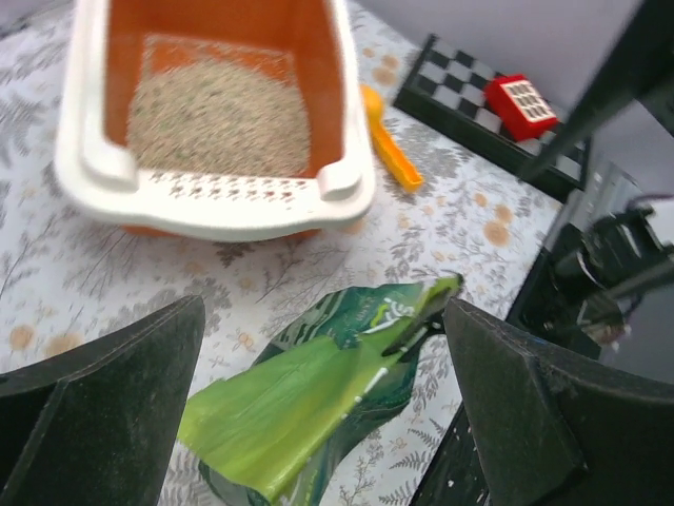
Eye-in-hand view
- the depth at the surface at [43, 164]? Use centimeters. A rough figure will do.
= 45
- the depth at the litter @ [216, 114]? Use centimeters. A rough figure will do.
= 49
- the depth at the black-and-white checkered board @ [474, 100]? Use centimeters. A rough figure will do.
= 63
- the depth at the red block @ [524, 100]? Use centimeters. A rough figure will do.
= 61
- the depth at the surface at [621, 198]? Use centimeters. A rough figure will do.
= 67
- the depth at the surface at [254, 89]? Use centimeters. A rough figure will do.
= 55
